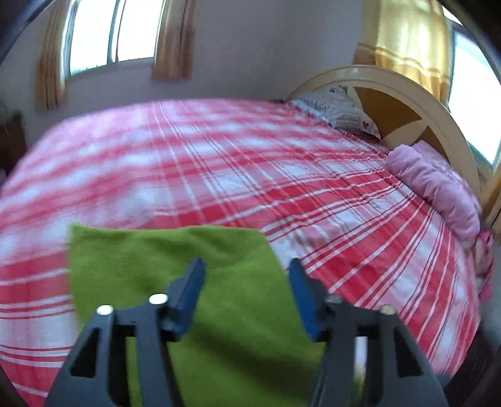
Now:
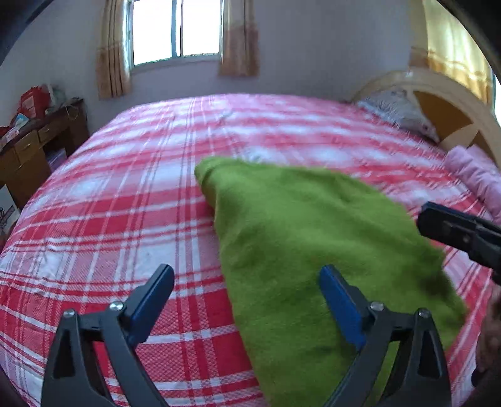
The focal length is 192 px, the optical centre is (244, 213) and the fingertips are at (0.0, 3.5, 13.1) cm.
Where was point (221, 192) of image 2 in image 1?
[72, 281]
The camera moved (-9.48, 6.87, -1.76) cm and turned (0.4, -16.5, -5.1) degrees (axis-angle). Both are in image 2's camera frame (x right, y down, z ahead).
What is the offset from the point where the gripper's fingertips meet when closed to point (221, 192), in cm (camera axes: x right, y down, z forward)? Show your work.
In image 1: (72, 281)
Lens distortion: too large to triangulate
Depth ≈ 17.7 cm
Right of the camera = (x - centre x) * depth / focal length = (221 - 244) * 17.7 / 192 = -2.1 cm
Down from the camera = (y - centre y) * depth / focal length = (192 - 213) * 17.7 / 192 = -1.9 cm
Offset = (right, down, depth) - fingertips = (-2.1, -1.9, 17.7) - (0.0, 3.5, 13.1) = (-2.1, -5.4, 4.6) cm
Would closing now pinch that exact spot? no
